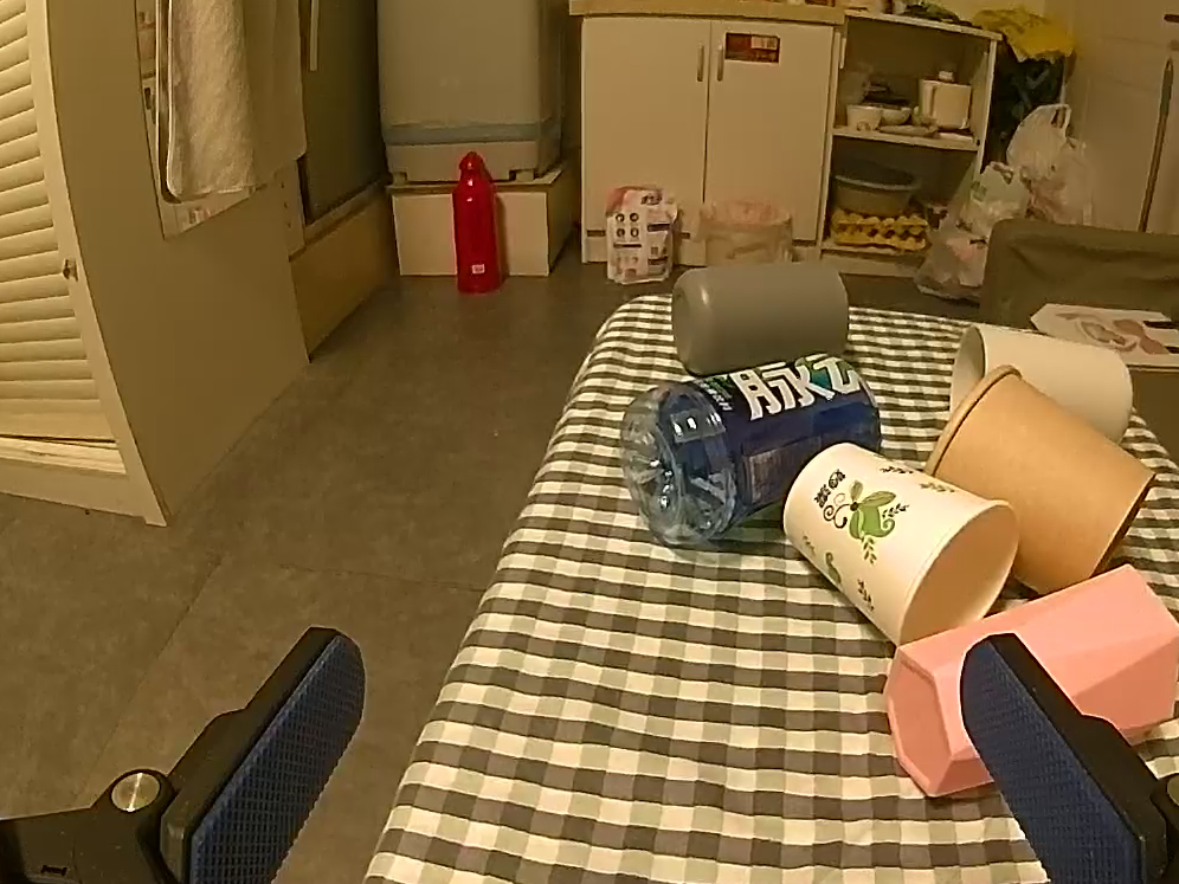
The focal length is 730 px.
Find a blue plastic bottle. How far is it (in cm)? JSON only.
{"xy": [716, 450], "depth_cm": 29.9}
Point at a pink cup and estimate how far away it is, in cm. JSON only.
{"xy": [1103, 637], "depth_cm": 20.0}
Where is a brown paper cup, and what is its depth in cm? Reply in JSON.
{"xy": [1012, 445], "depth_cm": 27.9}
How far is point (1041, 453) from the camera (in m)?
0.273
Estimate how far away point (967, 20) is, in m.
1.799
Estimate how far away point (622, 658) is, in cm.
26.9
